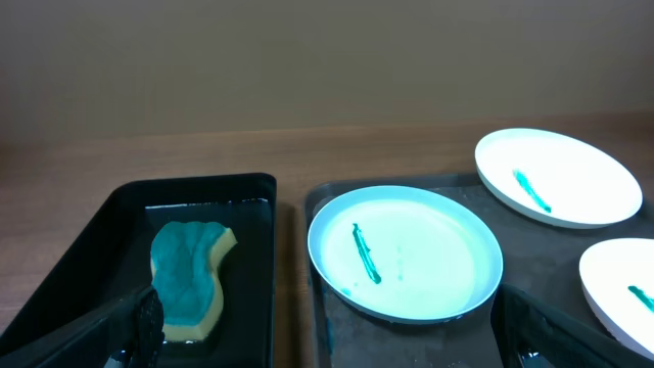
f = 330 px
(1) Ignore everything else; how wide is the sponge located at (189, 276)? Measure in inches. Number only.
Solution: 2.2
(2) From where this photo was taken, how far away is the sponge located at (189, 276)? Measure in inches. Number only.
Solution: 11.0
